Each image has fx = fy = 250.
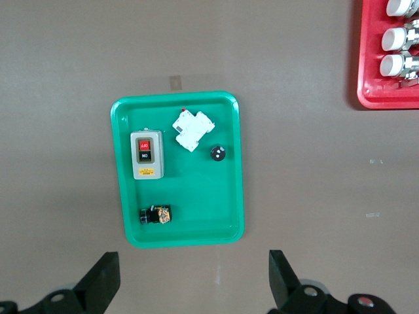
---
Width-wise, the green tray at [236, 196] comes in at 10.3 inches.
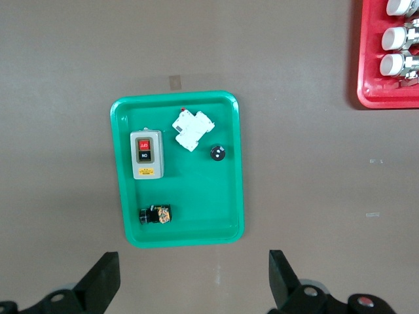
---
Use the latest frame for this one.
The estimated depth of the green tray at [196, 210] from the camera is 22.8 inches.
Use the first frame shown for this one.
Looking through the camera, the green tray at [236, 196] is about 21.5 inches away.
